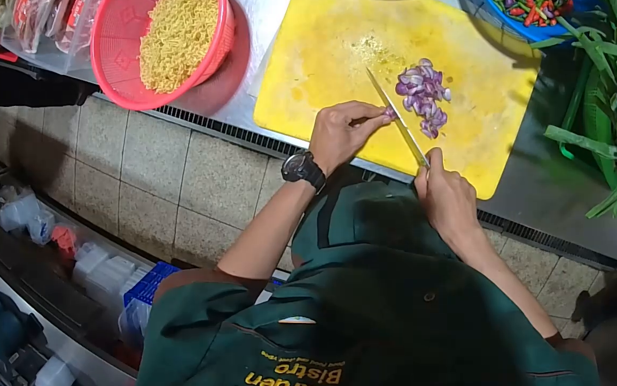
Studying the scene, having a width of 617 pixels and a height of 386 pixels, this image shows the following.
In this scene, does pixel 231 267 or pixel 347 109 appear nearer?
pixel 231 267

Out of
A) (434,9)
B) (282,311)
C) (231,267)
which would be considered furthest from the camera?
(434,9)

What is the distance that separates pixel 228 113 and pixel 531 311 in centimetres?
56.8

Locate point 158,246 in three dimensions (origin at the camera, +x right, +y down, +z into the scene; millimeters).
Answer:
(-809, 281, 1602)

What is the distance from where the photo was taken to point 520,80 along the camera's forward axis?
1.494 feet

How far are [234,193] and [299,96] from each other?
1.012 metres

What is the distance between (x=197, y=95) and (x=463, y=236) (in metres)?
0.501

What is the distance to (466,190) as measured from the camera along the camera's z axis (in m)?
0.437

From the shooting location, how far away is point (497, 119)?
1.580 feet

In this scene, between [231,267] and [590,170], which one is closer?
[231,267]

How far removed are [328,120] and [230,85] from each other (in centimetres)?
20.5

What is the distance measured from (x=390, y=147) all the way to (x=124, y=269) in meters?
1.428

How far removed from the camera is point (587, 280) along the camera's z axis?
130.8 centimetres

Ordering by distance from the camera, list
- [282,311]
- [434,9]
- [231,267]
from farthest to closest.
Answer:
1. [434,9]
2. [231,267]
3. [282,311]

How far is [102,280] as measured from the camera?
4.106ft

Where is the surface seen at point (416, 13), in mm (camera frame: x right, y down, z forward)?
(167, -295, 457)

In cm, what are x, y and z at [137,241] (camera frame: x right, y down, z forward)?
(-95.7, 26.1, 163.2)

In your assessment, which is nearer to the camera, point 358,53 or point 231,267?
point 231,267

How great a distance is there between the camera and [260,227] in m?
0.410

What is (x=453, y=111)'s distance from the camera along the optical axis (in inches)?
19.27

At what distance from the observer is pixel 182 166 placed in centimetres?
147.6

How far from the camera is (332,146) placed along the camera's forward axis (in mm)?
477

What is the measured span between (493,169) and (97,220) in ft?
6.409
